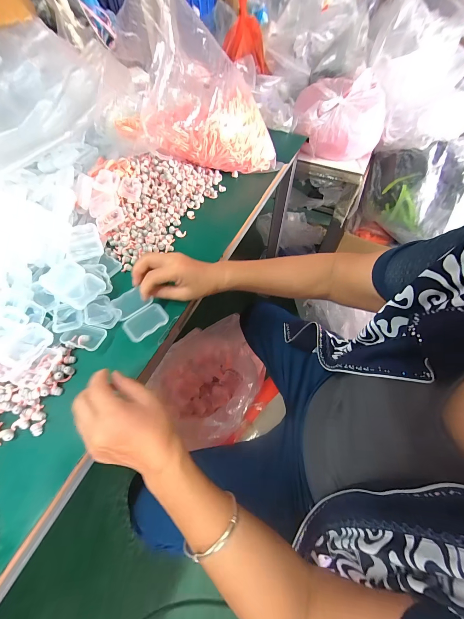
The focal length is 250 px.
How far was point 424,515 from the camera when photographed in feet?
0.619

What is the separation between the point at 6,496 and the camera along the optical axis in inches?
10.97

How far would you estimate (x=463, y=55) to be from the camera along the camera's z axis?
74.7 cm

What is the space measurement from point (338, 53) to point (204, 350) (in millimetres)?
976

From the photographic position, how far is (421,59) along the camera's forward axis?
2.329 feet

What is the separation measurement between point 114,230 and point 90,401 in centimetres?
33.3

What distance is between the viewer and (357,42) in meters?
0.742

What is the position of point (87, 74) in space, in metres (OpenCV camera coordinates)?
(-0.283, -0.461, 0.499)

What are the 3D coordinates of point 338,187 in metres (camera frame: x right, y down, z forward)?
(0.317, -0.363, 0.759)

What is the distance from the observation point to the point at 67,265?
1.321ft

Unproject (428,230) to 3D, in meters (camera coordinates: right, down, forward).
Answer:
(0.589, -0.235, 0.762)

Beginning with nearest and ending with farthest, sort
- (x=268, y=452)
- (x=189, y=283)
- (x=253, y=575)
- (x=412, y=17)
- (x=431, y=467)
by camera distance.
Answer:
(x=431, y=467) → (x=253, y=575) → (x=189, y=283) → (x=268, y=452) → (x=412, y=17)

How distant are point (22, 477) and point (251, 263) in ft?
1.297

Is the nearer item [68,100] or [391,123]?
[68,100]

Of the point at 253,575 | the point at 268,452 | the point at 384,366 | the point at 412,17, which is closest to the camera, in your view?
the point at 253,575

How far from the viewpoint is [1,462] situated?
29.3cm

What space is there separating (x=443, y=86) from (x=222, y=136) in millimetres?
794

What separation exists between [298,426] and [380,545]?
0.758 feet

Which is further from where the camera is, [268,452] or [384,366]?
[268,452]

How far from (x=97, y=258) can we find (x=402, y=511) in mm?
495

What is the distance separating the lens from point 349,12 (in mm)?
675

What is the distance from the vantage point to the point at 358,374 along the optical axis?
33.4 cm

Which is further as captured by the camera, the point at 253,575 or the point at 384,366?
the point at 384,366
